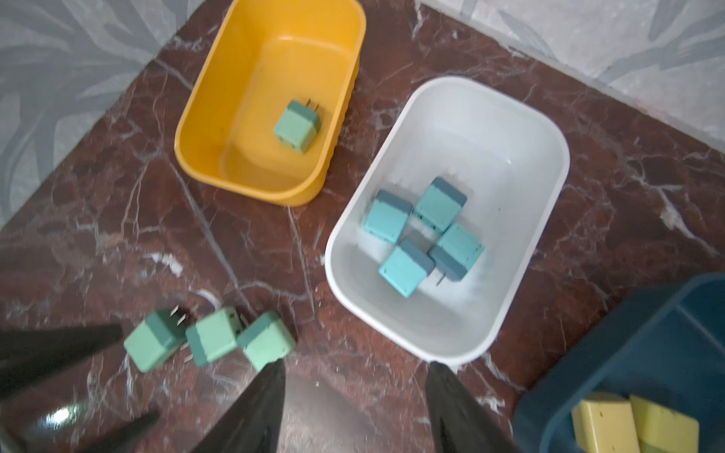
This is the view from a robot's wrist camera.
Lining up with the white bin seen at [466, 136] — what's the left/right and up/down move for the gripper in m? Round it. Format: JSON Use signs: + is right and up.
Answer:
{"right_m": 0.14, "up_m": 0.04}
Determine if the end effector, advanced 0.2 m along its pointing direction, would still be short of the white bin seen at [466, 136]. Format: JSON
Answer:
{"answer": true}
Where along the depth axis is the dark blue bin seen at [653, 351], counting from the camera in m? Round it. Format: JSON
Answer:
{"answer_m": 0.26}
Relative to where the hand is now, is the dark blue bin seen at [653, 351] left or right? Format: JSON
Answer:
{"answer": "right"}
